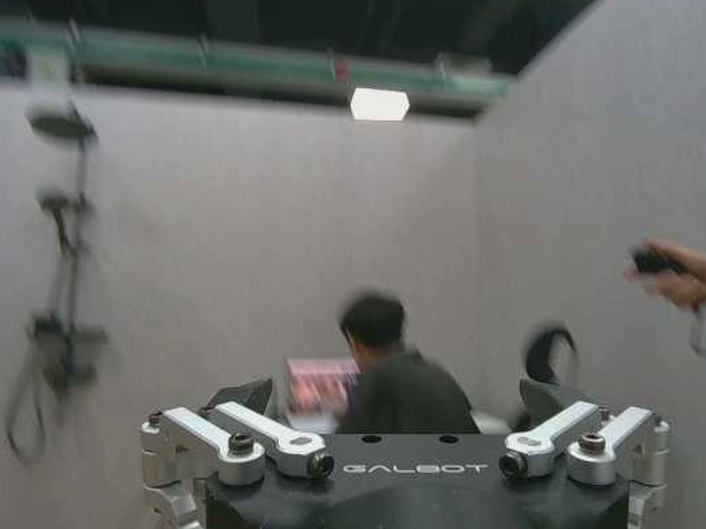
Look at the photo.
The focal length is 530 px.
Q1. what is distance of the spot at <690, 413> to the camera
Measure in feet.
A1. About 4.2 feet.

Q2. what is distance of the spot at <219, 336> to the camera
Measure in feet.
A2. About 7.7 feet.

Q3. what is distance of the spot at <473, 38> to the camera
Measure in feet.
A3. About 15.4 feet.

Q4. what is distance of the spot at <123, 117> to the camera
Measure in feet.
A4. About 7.9 feet.

Q5. what is distance of the spot at <106, 454> to the camera
Measure in feet.
A5. About 7.2 feet.

Q6. what is distance of the spot at <405, 383> to the camera
Measure in feet.
A6. About 4.5 feet.

Q7. Give the 3D distance separating the spot at <320, 12> and the spot at <690, 413>. Measure in feet.
A7. About 16.0 feet.

Q8. How much distance separates the camera from the spot at <320, 12>? Measure in feet.
A8. About 16.7 feet.

